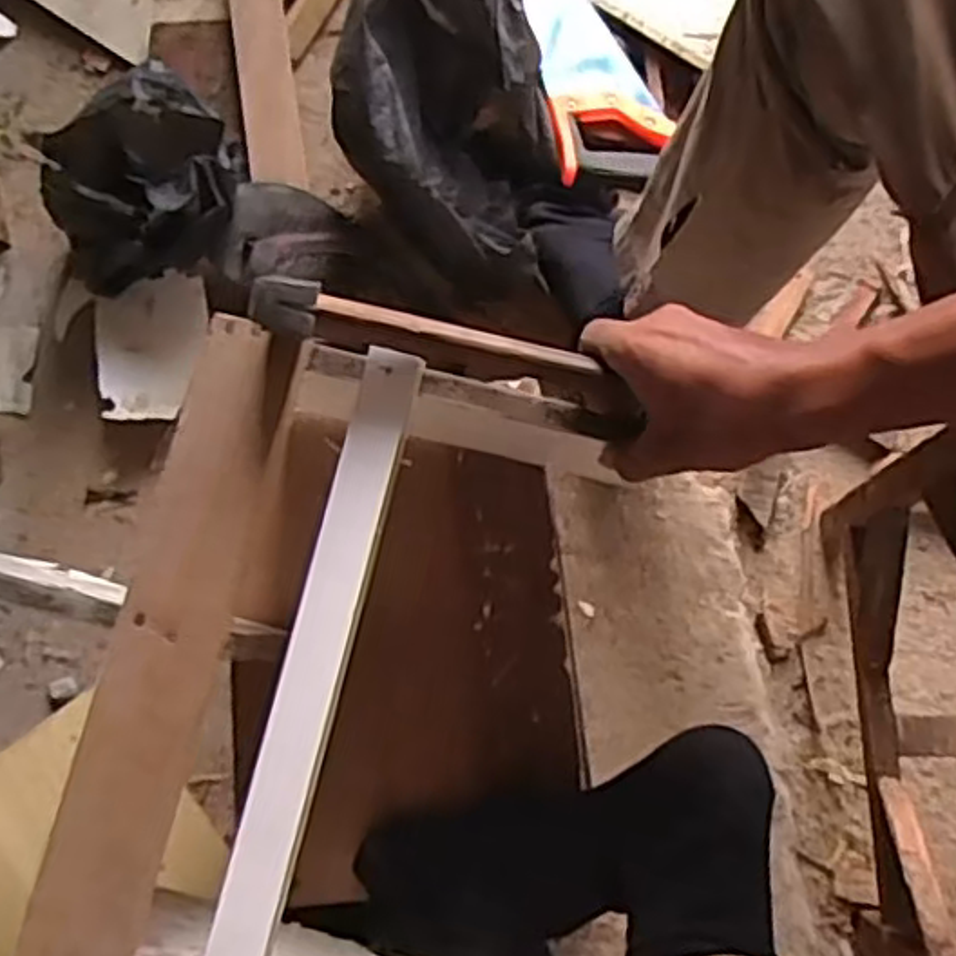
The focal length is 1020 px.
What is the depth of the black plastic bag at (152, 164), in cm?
94.0
